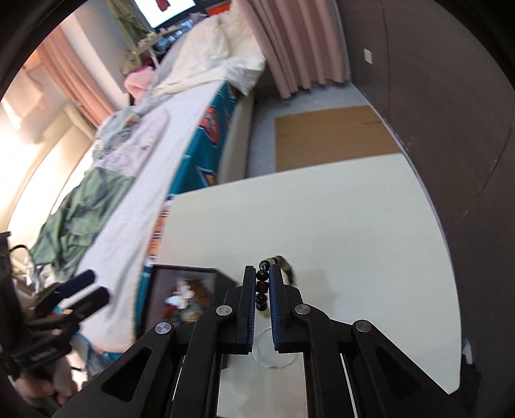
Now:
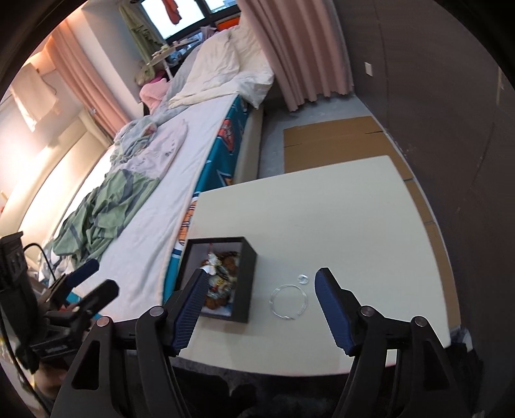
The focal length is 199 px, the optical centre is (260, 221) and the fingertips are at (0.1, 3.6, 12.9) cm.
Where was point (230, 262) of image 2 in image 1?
[203, 294]
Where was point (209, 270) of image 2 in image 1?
[178, 302]
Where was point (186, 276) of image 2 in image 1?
[153, 304]
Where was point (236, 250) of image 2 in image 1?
[208, 280]
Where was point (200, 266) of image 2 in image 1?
[168, 295]
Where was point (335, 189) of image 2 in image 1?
[333, 194]
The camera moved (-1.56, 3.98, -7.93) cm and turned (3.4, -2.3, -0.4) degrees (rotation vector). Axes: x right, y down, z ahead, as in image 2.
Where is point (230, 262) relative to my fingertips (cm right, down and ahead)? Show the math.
Same point in image 1: (203, 294)
Lens distortion: too large to triangulate
Depth ~ 30.6 cm
Right of the camera ~ -4.7 cm
Down from the camera ~ 6.5 cm
From the fingertips = (right, down, depth) - fingertips = (-4.7, 6.5, 30.6) - (0.1, 3.6, 12.9) = (-4.8, 2.9, 17.7) cm
Is that point where the fingertips would close? no
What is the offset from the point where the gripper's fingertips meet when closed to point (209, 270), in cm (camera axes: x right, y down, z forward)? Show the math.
Same point in image 1: (178, 302)
Lens distortion: too large to triangulate
Depth ~ 30.5 cm
Right of the camera ~ -8.2 cm
Down from the camera ~ 8.0 cm
From the fingertips = (right, down, depth) - fingertips = (-8.2, 8.0, 30.5) - (0.1, 3.6, 12.9) = (-8.3, 4.4, 17.6) cm
Is that point where the fingertips would close? no
